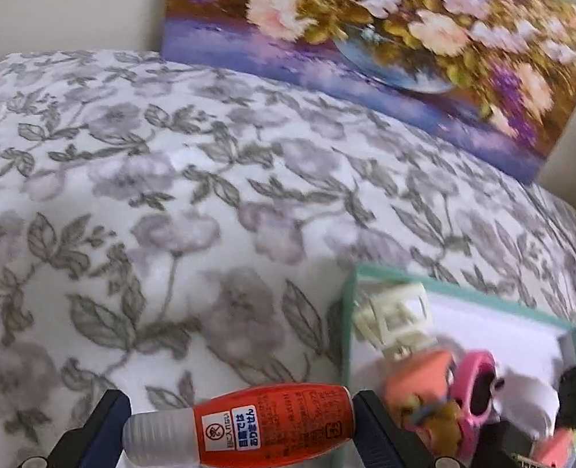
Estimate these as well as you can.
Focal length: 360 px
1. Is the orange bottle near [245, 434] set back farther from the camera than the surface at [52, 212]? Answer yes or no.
No.
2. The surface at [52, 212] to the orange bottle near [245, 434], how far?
roughly 10.1 inches
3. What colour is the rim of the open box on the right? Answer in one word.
Green
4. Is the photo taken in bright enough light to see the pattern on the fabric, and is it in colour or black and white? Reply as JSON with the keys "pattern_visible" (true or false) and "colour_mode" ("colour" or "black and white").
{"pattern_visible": true, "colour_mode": "colour"}
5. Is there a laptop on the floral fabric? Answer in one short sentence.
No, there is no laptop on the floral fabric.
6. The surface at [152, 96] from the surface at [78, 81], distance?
Somewhere around 4.8 inches.
